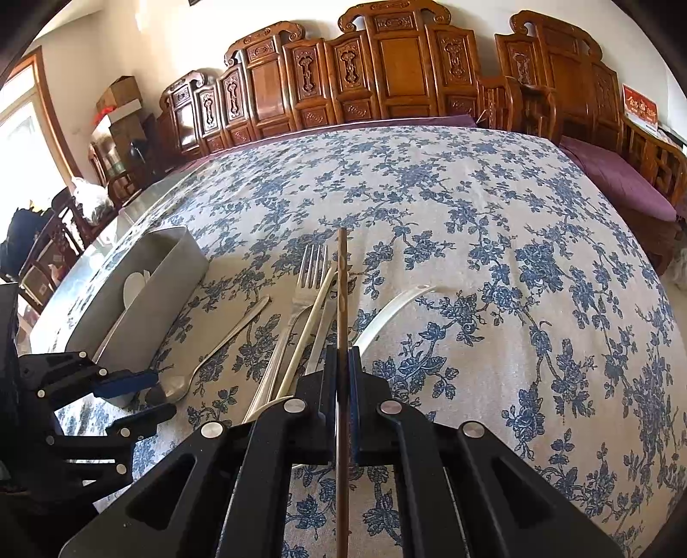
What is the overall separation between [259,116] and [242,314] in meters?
1.407

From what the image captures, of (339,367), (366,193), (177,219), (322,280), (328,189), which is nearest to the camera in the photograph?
(339,367)

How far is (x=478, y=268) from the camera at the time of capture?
202mm

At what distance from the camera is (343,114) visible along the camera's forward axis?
1.063 m

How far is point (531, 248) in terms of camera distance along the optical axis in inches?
7.96

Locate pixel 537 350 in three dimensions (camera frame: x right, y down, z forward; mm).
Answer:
(134, 41, 142)

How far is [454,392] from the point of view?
0.141m

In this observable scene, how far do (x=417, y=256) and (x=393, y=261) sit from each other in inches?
0.84

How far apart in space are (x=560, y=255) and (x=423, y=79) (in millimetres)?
1112

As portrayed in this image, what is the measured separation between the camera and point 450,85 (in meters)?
0.819

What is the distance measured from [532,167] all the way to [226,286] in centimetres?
46.7

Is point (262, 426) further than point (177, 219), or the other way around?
point (177, 219)

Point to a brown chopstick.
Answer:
(341, 279)

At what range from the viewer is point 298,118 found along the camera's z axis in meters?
1.135

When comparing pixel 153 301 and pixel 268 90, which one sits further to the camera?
pixel 268 90

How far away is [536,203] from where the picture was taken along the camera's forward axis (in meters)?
0.245

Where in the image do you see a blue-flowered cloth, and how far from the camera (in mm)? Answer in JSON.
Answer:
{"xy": [494, 258], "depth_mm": 203}

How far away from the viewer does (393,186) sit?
316mm

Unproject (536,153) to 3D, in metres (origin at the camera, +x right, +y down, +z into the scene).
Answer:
(0.362, -0.253, 0.344)
